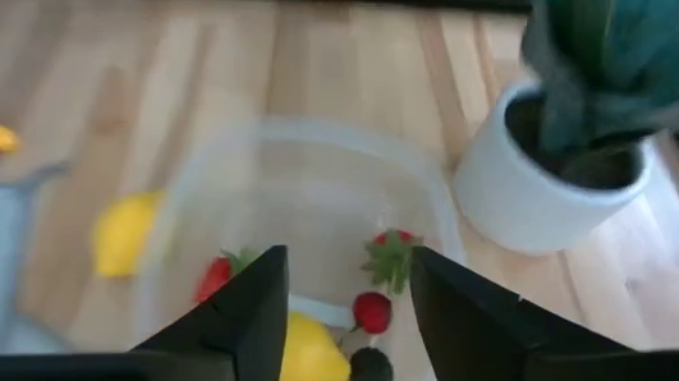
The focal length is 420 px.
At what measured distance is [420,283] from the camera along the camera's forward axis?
101 mm

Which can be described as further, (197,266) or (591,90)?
(197,266)

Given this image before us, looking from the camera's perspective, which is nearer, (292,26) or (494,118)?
(494,118)

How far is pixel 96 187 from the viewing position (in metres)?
0.276

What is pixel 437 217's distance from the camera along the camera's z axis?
0.825 ft

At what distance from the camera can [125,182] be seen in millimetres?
281

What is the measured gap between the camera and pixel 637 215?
31.8 cm

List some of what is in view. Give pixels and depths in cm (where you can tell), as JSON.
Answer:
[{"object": "small red berry", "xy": [370, 310], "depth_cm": 23.0}, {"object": "white plant pot", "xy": [553, 174], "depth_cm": 24.6}, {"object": "yellow lemon", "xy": [302, 356], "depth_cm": 19.4}, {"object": "tupperware", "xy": [296, 258]}, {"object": "dark berry", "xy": [370, 367], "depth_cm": 21.8}]

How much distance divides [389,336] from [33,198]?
0.246m

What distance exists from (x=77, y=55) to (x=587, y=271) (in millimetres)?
428

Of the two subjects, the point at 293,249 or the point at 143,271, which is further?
the point at 293,249

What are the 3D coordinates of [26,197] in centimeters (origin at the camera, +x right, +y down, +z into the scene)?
(-20.6, 0.5, 26.2)

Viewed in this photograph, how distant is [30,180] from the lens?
270mm

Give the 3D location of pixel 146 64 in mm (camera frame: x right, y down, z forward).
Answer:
(-163, -106, 344)

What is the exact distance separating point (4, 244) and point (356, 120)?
253 mm

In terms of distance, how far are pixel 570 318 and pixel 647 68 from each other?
0.537 feet

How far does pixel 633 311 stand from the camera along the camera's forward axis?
0.905ft

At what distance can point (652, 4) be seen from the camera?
17.3 cm
